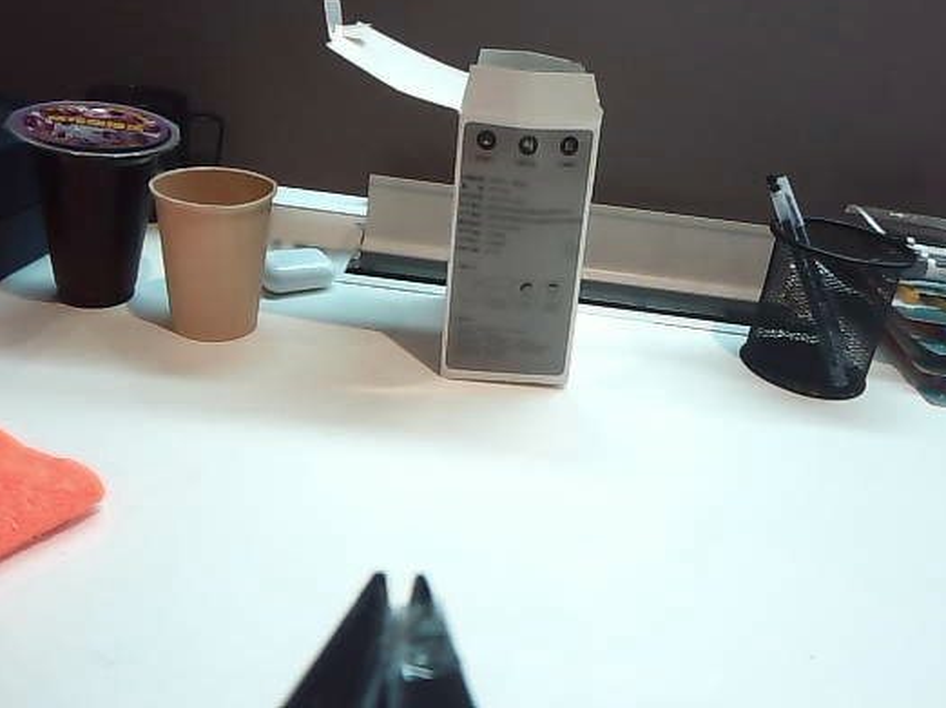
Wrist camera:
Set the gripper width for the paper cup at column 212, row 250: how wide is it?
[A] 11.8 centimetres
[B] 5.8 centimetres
B
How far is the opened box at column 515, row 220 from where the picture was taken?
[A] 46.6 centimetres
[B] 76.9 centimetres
A
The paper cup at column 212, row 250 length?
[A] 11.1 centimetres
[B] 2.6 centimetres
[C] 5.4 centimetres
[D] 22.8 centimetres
A
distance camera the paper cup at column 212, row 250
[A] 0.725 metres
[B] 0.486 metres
B
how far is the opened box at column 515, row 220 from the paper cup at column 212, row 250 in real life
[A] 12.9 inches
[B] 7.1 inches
B
